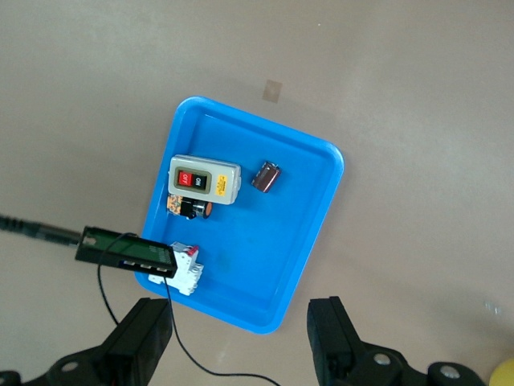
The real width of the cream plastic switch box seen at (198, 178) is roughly 6 cm.
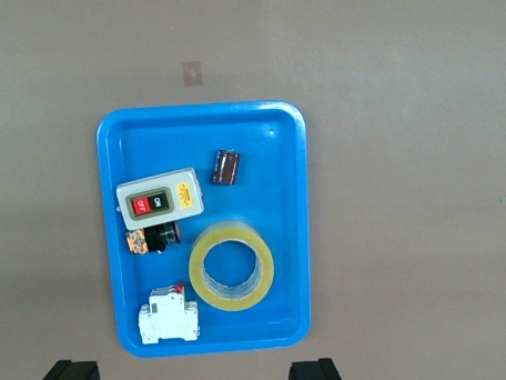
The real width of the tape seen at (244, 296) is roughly 11 cm.
